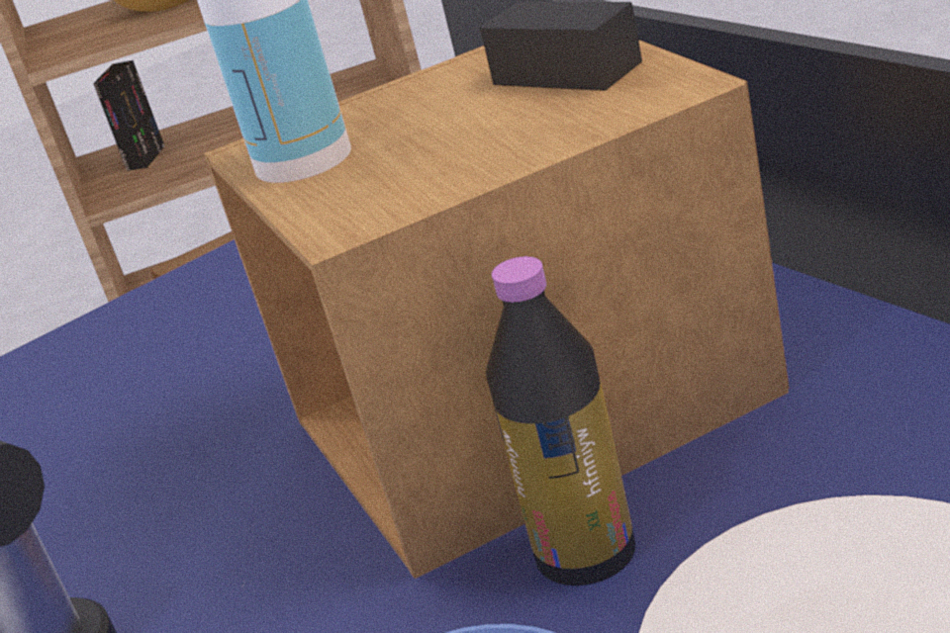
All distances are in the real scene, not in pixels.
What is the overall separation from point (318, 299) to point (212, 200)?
2947 millimetres

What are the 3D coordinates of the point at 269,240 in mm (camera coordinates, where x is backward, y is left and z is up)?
(-1054, 157, 58)

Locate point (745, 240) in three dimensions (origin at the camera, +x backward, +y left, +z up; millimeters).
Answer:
(-944, -185, 52)

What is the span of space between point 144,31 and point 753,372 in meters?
1.329

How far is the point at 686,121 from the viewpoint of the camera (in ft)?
2.908

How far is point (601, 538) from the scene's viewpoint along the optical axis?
87.0 centimetres

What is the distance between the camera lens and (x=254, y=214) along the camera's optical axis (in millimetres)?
1040

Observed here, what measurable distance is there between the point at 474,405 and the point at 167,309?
0.568 meters

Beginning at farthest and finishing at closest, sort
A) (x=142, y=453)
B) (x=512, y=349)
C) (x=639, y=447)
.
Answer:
(x=142, y=453), (x=639, y=447), (x=512, y=349)

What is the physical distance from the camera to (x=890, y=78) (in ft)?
3.523

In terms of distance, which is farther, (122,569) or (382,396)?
(122,569)

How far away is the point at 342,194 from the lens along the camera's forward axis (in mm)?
892

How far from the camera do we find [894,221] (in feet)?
3.749

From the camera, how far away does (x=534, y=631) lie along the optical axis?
78.5 cm

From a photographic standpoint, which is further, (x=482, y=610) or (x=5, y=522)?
(x=482, y=610)

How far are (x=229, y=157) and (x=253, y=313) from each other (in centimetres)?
34.6

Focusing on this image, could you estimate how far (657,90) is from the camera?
0.921 metres

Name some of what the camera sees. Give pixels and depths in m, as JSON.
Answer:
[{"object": "bottle", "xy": [556, 433], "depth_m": 0.827}]
